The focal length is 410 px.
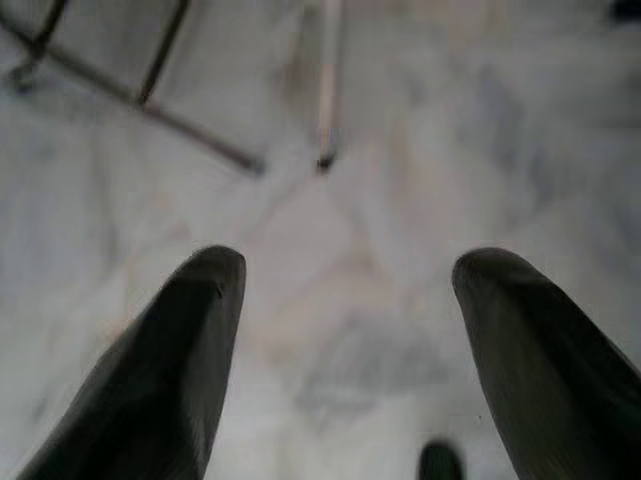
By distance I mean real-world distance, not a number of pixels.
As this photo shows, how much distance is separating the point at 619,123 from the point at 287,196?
66.7 cm

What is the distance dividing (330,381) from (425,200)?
0.36 meters

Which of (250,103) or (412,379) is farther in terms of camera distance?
(250,103)

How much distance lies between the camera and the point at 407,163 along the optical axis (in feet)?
2.49

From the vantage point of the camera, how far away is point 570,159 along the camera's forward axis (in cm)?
78.4

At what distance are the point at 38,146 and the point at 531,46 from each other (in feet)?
3.47

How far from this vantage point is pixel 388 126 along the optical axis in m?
0.77

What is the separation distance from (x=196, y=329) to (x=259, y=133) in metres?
0.77

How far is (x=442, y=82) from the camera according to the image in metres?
0.79

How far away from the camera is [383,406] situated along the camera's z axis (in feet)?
2.10

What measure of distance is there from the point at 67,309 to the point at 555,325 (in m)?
0.93

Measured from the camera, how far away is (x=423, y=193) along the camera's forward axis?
2.443 feet

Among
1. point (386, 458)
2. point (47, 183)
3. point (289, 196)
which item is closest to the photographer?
point (386, 458)

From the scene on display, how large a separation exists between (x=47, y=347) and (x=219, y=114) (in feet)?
1.90

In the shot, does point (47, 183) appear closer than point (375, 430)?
No

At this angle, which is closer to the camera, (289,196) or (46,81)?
(289,196)

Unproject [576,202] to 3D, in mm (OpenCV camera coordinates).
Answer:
(481, -75, 774)

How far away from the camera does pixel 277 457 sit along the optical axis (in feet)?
2.17

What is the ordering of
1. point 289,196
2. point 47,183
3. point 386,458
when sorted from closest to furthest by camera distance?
point 386,458
point 289,196
point 47,183

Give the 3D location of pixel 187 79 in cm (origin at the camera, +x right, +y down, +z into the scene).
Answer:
(-28.5, -33.7, 84.0)

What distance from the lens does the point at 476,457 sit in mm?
602

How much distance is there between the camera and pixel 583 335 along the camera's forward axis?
63mm

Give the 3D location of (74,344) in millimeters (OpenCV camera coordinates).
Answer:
(-492, 203, 793)
